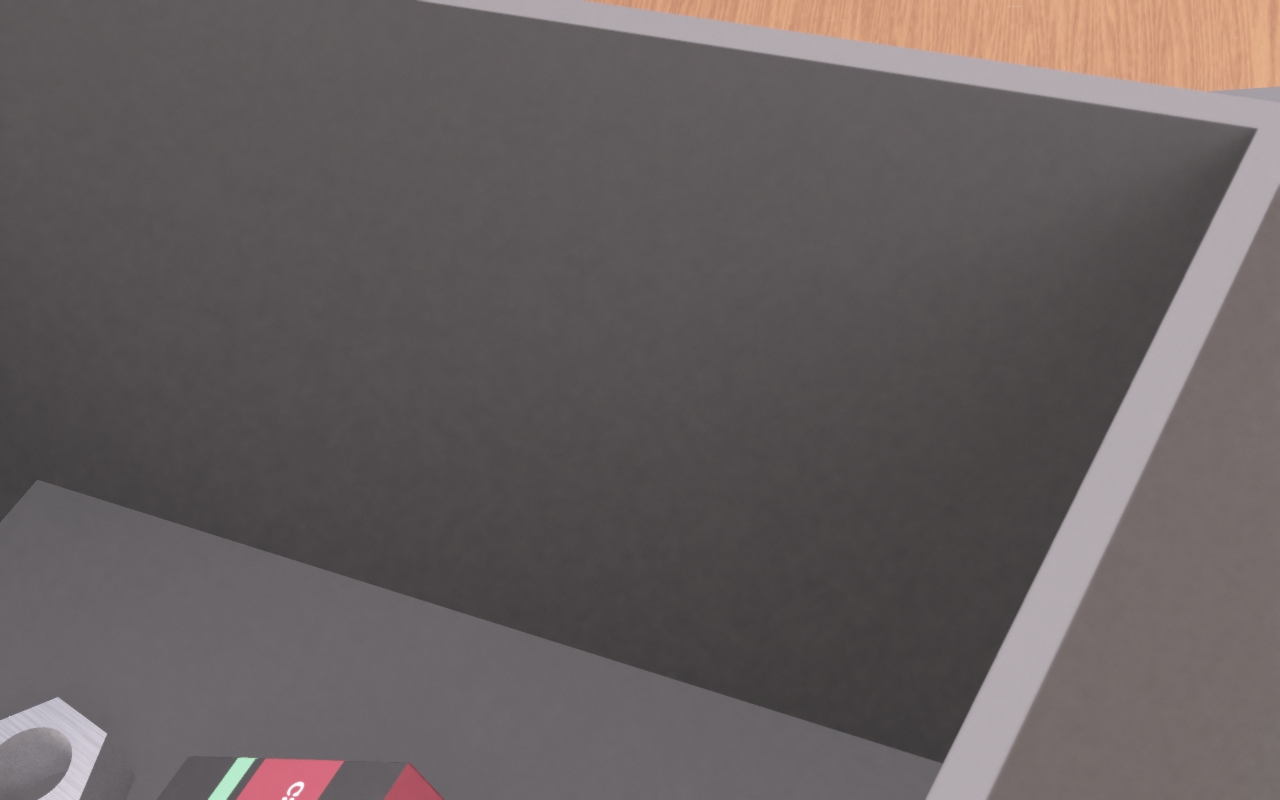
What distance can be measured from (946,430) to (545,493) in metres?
0.13

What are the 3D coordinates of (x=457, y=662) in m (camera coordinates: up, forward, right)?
(-0.071, 0.582, -0.050)

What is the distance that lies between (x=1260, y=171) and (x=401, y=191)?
7.80 inches

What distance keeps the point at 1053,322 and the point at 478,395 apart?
0.16 meters

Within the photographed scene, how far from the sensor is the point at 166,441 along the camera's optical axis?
606mm

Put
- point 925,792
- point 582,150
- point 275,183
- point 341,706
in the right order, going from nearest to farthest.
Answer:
1. point 582,150
2. point 275,183
3. point 925,792
4. point 341,706

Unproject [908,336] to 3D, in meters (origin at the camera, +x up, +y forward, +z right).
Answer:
(0.012, 0.416, 0.052)

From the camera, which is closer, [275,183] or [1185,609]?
[1185,609]

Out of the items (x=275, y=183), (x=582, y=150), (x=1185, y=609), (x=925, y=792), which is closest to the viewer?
(x=1185, y=609)

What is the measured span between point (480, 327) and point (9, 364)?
19.8cm

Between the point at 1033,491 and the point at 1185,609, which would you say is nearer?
the point at 1185,609

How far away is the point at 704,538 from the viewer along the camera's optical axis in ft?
1.66

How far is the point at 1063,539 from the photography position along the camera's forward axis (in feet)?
0.95

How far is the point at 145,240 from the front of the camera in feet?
1.74

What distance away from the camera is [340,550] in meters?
0.60

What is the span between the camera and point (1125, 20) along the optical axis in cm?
176.7

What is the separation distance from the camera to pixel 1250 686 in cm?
39.2

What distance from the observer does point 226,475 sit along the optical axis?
603 millimetres

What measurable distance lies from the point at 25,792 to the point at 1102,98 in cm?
36.9

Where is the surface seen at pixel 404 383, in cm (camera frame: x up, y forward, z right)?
(0.4, 52.0, -5.7)

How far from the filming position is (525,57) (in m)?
0.41

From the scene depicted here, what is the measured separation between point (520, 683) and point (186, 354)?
0.12 metres
